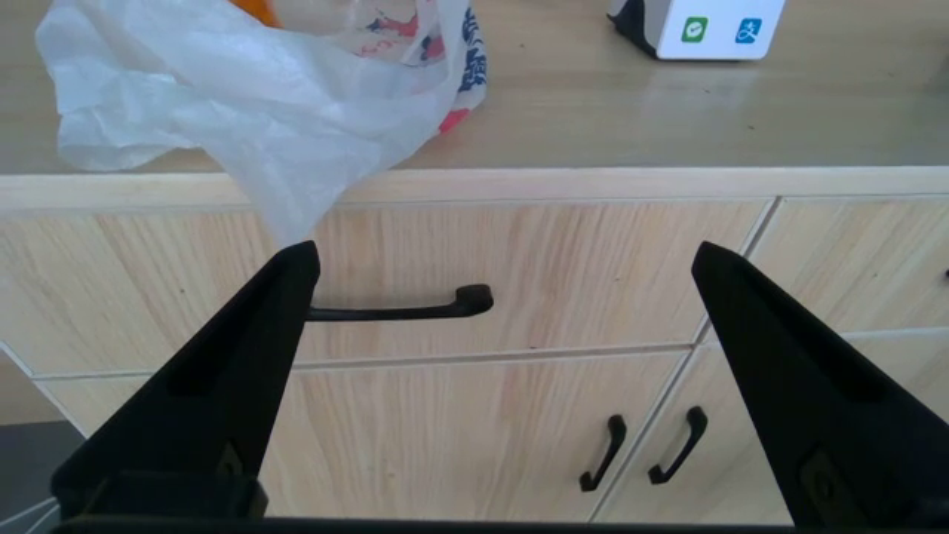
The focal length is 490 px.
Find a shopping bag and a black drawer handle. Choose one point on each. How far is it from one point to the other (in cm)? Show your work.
Shopping bag: at (254, 89), depth ≈ 16.4 cm
Black drawer handle: at (396, 309), depth ≈ 26.3 cm
Difference in the image plane ≈ 8.7 cm
Depth difference = 26.3 − 16.4 = 9.9 cm
Straight-line distance = √(difference in the image plane² + depth difference²) = √(8.7² + 9.9²) = 13.2 cm
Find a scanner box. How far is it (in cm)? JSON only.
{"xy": [697, 27], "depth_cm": 34.8}
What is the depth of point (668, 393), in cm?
38.1
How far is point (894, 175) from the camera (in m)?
0.257
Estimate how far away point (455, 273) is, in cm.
26.3
